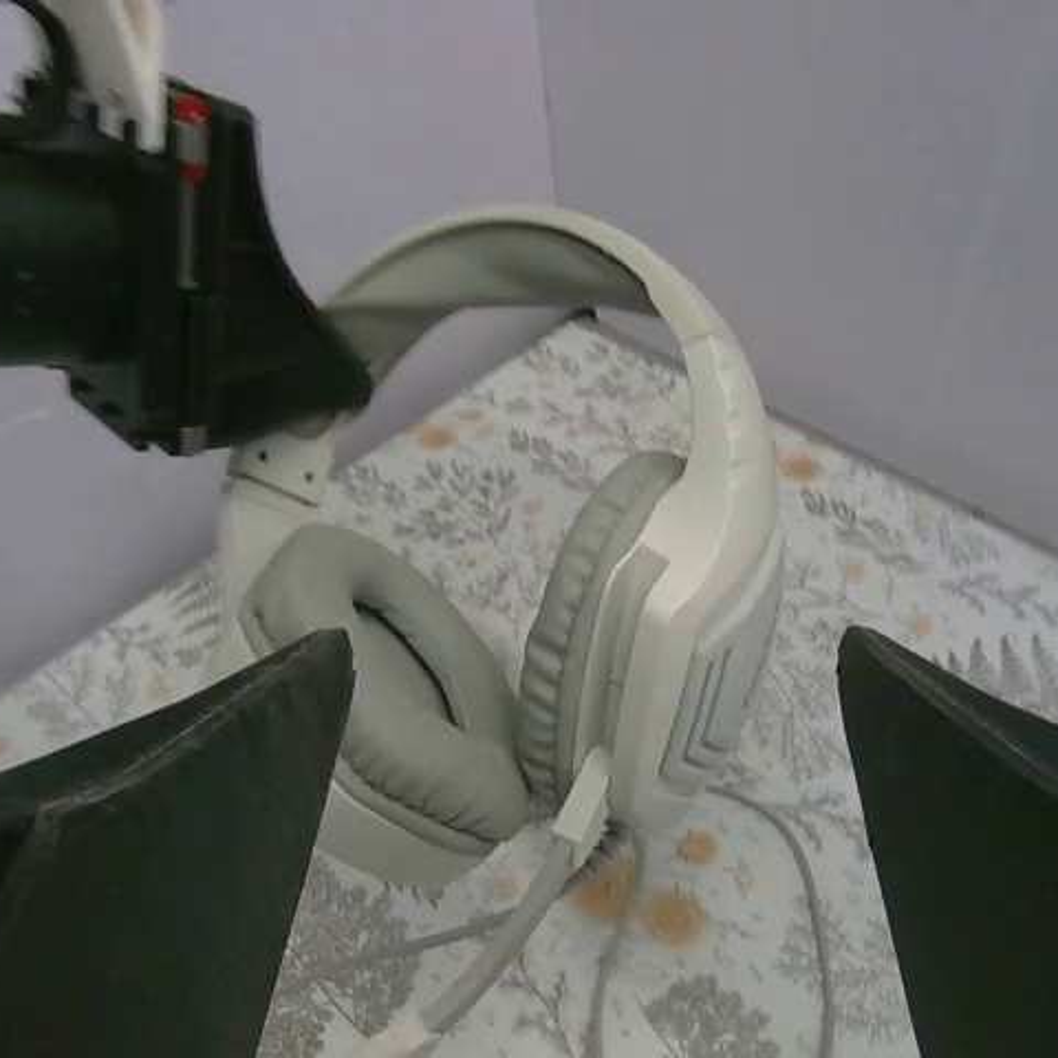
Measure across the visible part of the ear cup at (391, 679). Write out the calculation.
True span: about 11.3 cm
Edges: (295, 531), (497, 842)
Apparent span = sqrt((497 - 295)^2 + (842 - 531)^2) = 371 px
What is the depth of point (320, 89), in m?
0.57
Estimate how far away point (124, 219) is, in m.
0.22
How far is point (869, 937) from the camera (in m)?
0.43
